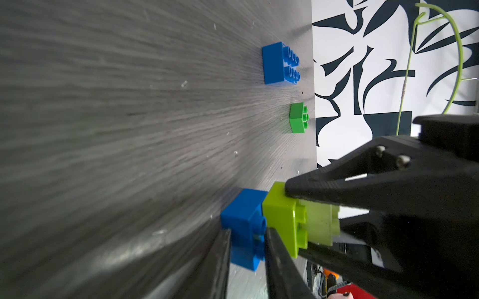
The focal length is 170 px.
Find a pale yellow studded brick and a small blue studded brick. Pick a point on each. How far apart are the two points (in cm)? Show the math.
Pale yellow studded brick: at (321, 219), depth ≈ 9.5 cm
Small blue studded brick: at (242, 215), depth ≈ 8.2 cm
Gap in the image plane ≈ 4.6 cm
Depth gap = 9.5 - 8.2 = 1.3 cm
Straight-line distance = √(gap in the image plane² + depth gap²) = √(4.6² + 1.3²) = 4.8 cm
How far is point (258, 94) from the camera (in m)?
0.128
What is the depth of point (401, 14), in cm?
50.9
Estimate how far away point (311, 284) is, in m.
0.350
